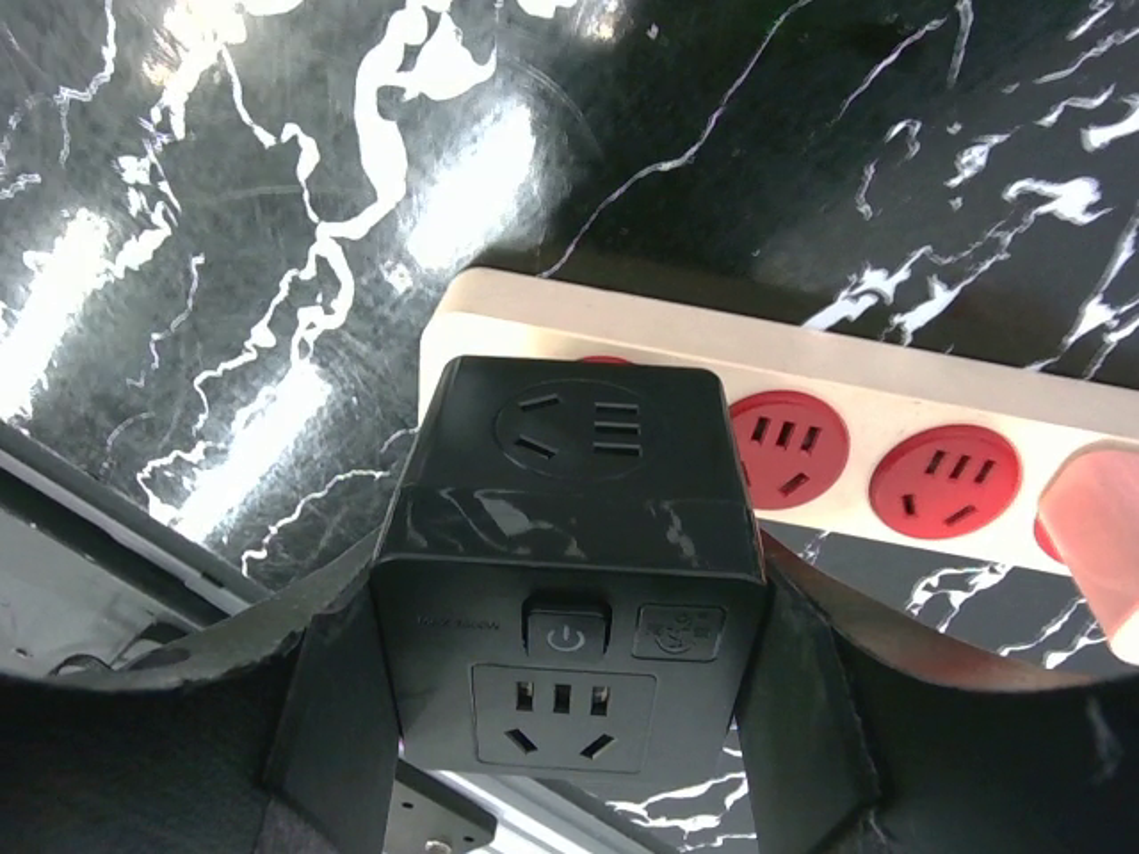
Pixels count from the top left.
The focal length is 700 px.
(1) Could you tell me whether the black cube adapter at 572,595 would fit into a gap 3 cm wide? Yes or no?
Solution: no
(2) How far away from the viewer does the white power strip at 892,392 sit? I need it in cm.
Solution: about 16.8 cm
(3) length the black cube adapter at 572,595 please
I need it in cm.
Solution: about 7.8 cm
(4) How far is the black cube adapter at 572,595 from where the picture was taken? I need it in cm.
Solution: about 10.1 cm
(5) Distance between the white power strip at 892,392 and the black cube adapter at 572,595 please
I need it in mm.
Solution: about 107 mm
